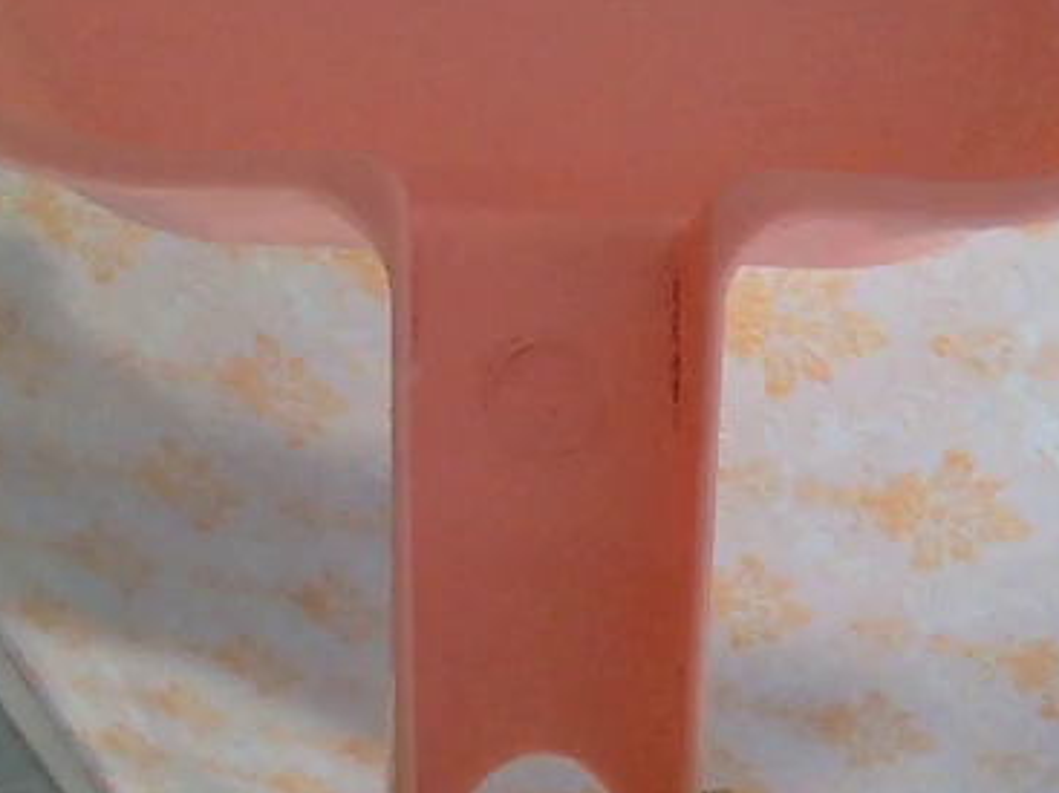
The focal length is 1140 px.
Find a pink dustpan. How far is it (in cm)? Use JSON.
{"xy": [575, 33], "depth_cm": 12.0}
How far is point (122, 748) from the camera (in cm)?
74.2
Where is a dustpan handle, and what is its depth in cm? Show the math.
Pixel: (555, 347)
Edges: (399, 677), (699, 677)
Apparent span = 699 - 399 = 300 px
Real span ≈ 2.3 cm
Depth = focal length · real span / apparent span = 1140 · 2.3 / 300 = 8.7 cm
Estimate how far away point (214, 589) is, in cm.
56.1
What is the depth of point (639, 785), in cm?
8.6
